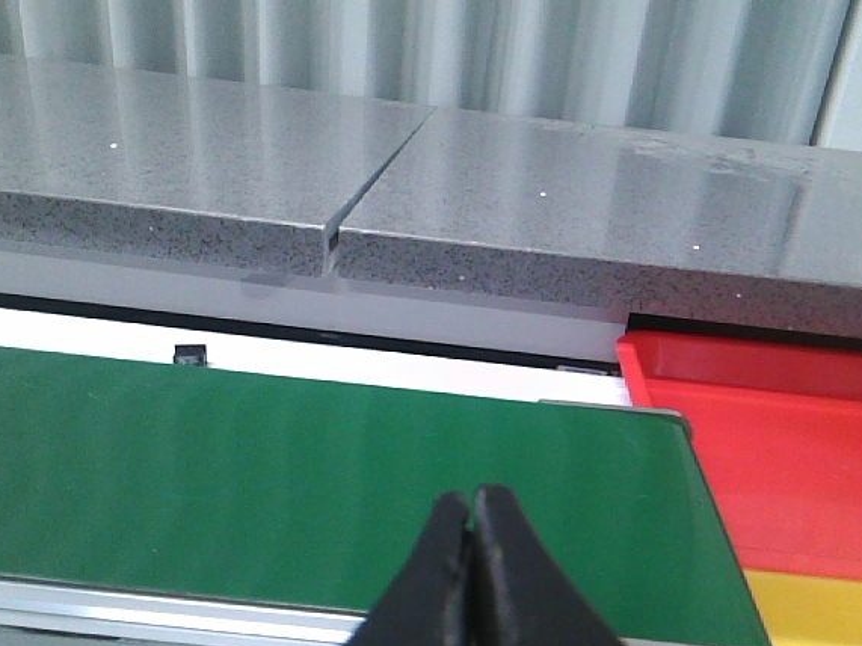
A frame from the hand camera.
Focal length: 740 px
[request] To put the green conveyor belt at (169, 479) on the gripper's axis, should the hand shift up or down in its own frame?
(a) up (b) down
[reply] b
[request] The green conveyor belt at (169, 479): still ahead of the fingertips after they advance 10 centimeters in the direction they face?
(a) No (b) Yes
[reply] b
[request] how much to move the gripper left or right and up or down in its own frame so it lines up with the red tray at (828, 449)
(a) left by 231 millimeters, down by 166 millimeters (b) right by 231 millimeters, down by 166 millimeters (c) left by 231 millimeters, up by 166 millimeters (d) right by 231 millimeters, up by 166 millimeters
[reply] b
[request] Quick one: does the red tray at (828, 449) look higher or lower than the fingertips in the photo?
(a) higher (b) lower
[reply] a
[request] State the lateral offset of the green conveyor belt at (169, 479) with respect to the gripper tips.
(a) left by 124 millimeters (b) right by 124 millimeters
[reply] a
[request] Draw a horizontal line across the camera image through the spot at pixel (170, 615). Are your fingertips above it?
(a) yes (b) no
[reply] a
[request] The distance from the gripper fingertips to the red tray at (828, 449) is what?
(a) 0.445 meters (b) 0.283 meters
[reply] a
